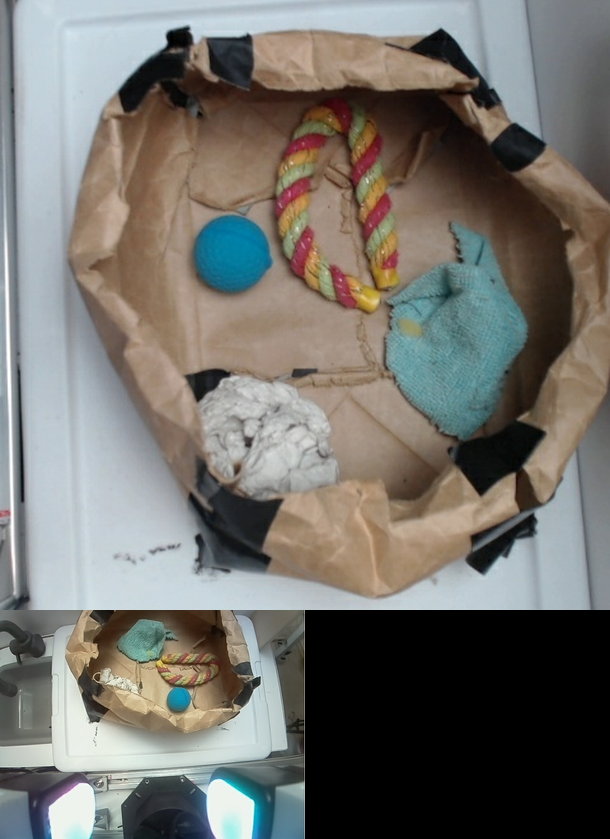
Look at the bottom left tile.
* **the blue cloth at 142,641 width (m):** 0.082
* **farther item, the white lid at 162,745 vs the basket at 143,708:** white lid
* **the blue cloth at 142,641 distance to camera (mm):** 277
